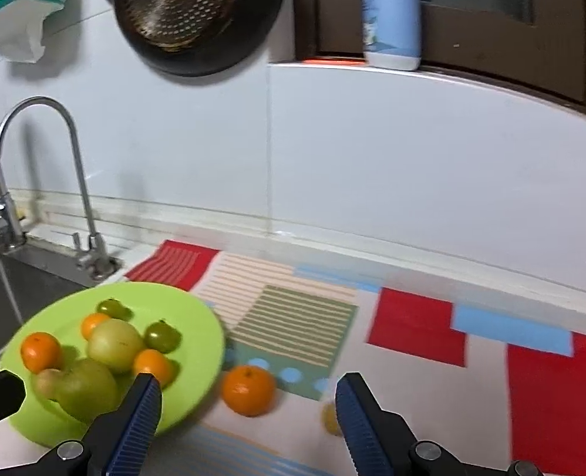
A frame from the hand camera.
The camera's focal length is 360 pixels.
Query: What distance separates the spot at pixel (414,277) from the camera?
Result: 388 mm.
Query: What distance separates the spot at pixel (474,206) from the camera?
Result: 350 mm.
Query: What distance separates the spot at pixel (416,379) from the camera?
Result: 294 mm.
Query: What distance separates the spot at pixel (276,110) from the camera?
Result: 384 mm.
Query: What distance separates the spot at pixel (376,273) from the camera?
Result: 403 mm.
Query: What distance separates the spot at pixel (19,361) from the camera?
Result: 251 mm.
